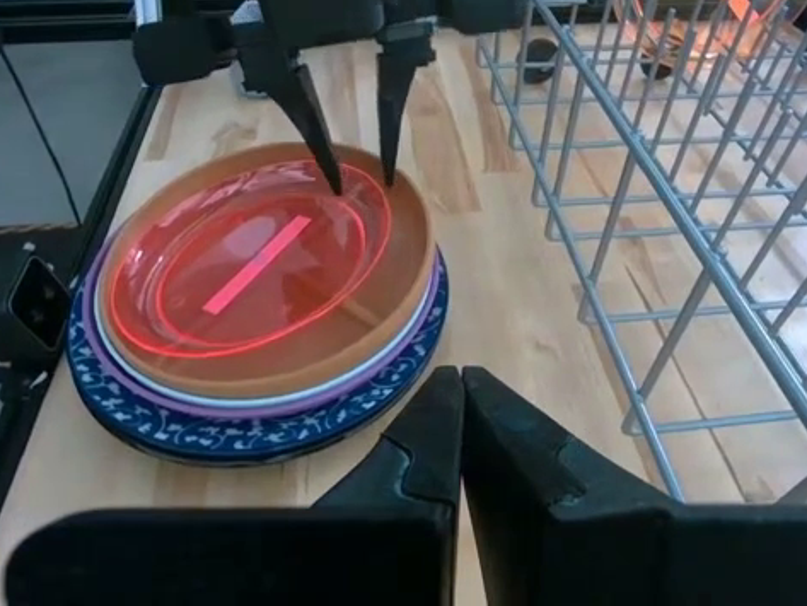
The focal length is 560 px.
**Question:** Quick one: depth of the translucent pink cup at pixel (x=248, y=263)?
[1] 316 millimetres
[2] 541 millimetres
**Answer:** 1

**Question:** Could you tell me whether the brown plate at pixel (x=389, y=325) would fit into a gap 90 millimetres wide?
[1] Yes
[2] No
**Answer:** 2

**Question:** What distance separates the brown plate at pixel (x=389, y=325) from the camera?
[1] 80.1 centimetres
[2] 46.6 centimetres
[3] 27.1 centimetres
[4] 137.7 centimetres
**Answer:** 3

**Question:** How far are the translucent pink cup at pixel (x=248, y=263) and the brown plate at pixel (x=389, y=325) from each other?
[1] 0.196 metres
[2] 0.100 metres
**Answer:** 2

